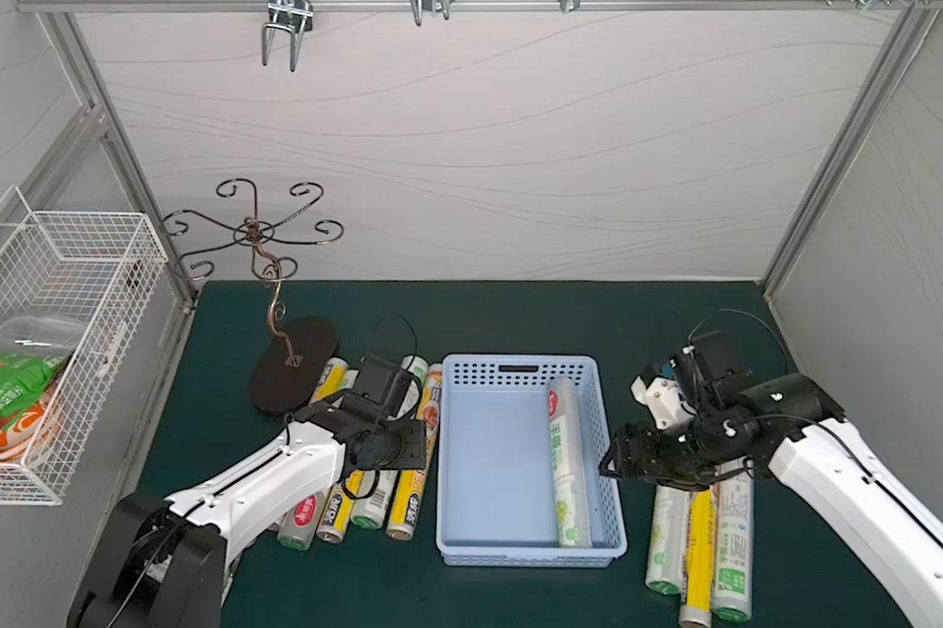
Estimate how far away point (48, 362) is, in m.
0.612
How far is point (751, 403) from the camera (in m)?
0.543
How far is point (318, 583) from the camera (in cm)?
88.9
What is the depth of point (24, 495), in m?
0.598
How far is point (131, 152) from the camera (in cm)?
101.0
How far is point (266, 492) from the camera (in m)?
0.526
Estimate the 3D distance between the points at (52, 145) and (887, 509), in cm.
105.8
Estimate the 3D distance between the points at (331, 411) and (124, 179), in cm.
65.8
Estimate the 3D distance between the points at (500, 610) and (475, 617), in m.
0.042
